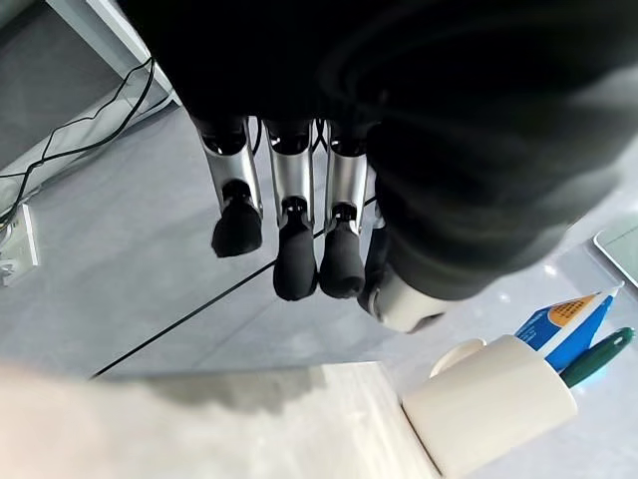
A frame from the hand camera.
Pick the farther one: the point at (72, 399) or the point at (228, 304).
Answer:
point at (228, 304)
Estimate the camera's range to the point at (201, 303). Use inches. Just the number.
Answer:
20.3
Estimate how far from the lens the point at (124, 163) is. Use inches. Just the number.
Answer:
24.7
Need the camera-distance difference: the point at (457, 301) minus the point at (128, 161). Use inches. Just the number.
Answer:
-20.8
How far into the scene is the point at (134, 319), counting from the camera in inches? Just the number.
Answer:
20.8
